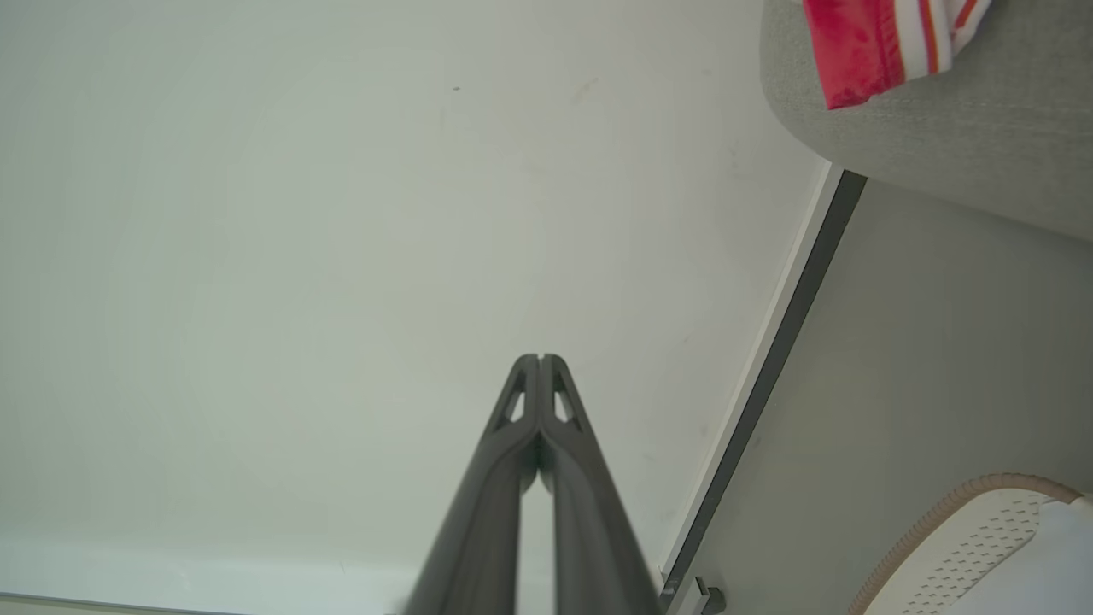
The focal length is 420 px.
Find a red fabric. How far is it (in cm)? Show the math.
Location: (851, 24)
Opposite edges: (814, 55), (898, 41)
Span in pixels = sqrt((898 - 814)**2 + (55 - 41)**2) = 85 px
Physical span ~ 3.7 cm
Depth = focal length * physical span / span in pixels = 420 * 3.7 / 85 = 18.3 cm
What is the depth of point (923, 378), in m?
0.503
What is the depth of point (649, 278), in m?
0.660
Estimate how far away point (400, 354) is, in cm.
70.3
